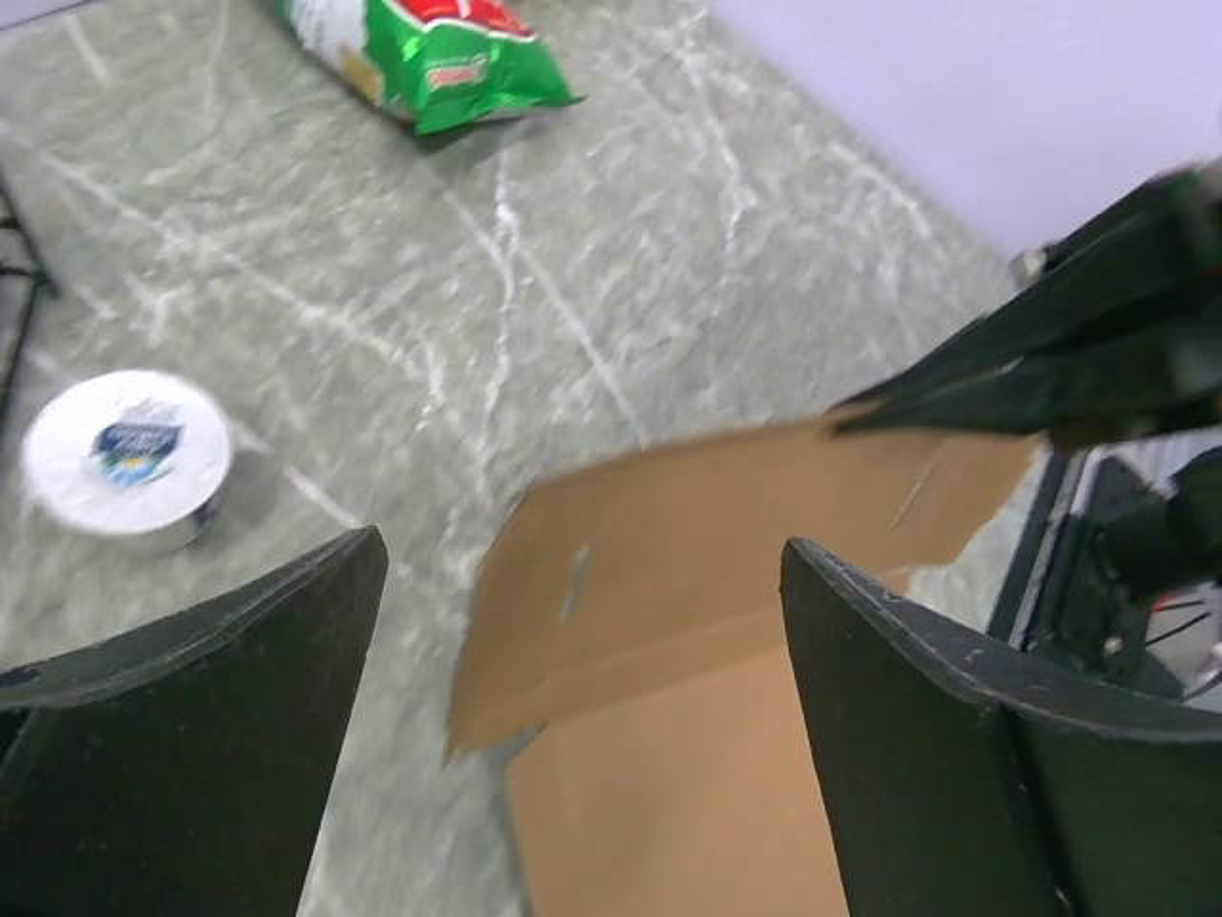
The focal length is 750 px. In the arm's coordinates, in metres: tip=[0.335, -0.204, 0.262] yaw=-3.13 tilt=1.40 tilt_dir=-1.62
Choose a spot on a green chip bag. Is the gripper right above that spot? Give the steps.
Green chip bag: at (443, 65)
Going straight down, the gripper lands at: (428, 737)
Offset right in the image ≈ -0.049 m
Offset up in the image ≈ 0.350 m
Image right, in the arm's axes = (cos(yaw), sin(yaw)) = (cos(-3.13), sin(-3.13)) = (-1.000, -0.012)
Image up, in the arm's axes = (-sin(yaw), cos(yaw)) = (0.012, -1.000)
Move = offset right · image right + offset up · image up = -0.049 · (-1.000, -0.012) + 0.350 · (0.012, -1.000) = (0.053, -0.349) m
Target = tip + move = (0.335, -0.204) + (0.053, -0.349) = (0.388, -0.553) m
Distance to move = √(0.053² + (-0.349)²) = 0.353 m
Lined up (within 0.02 m)? 0.353 ≥ 0.02, so no
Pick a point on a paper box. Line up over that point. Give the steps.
Paper box: at (625, 635)
Going straight down, the gripper lands at: (428, 737)
Offset right in the image ≈ 0.073 m
Offset up in the image ≈ 0.037 m
Image right, in the arm's axes = (cos(yaw), sin(yaw)) = (cos(-3.13), sin(-3.13)) = (-1.000, -0.012)
Image up, in the arm's axes = (-sin(yaw), cos(yaw)) = (0.012, -1.000)
Move = offset right · image right + offset up · image up = 0.073 · (-1.000, -0.012) + 0.037 · (0.012, -1.000) = (-0.073, -0.038) m
Target = tip + move = (0.335, -0.204) + (-0.073, -0.038) = (0.262, -0.242) m
Distance to move = √((-0.073)² + (-0.038)²) = 0.082 m
Lined up to begin with (within 0.02 m)? 0.082 ≥ 0.02, so no
